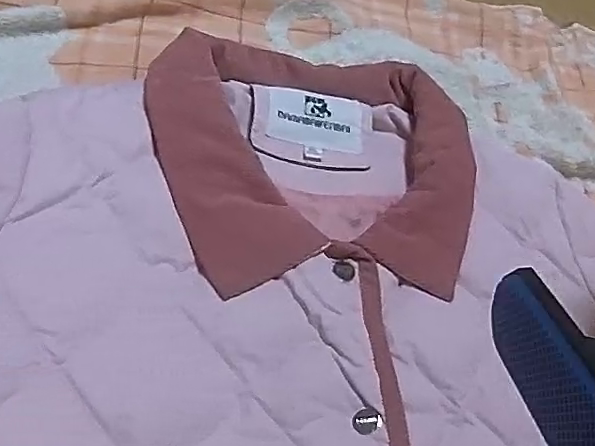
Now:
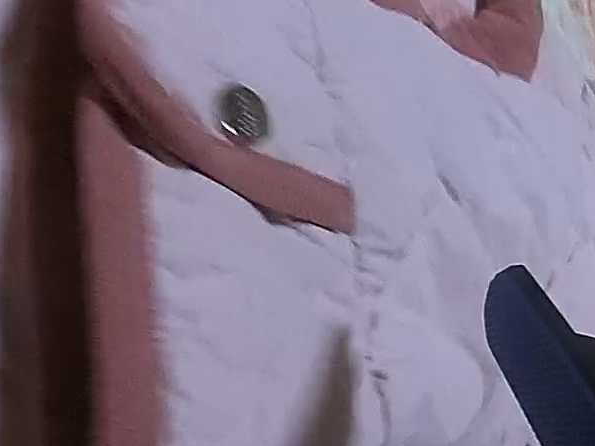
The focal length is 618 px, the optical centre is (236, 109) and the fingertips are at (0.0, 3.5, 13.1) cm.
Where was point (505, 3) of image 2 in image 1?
[421, 178]
